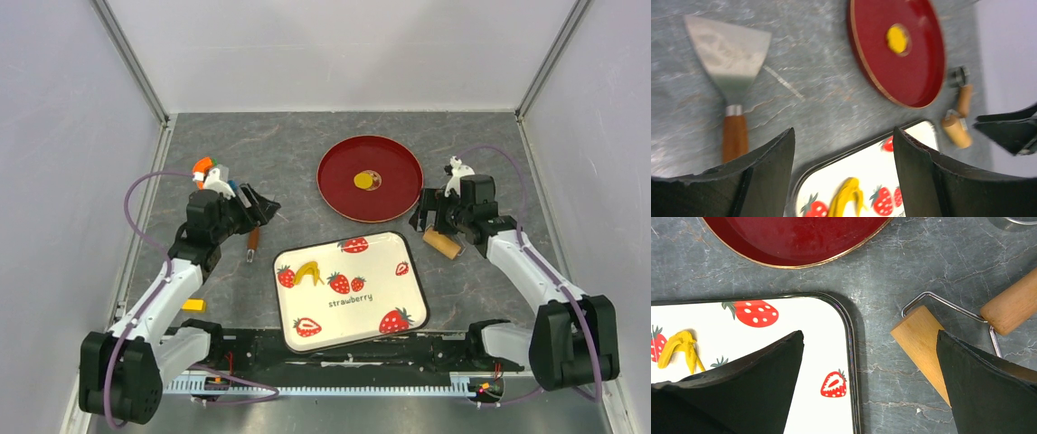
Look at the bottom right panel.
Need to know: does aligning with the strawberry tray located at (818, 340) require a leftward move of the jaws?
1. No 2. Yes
2
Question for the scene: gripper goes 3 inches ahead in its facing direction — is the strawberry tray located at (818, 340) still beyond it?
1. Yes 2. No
2
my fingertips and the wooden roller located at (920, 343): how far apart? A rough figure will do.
2 inches
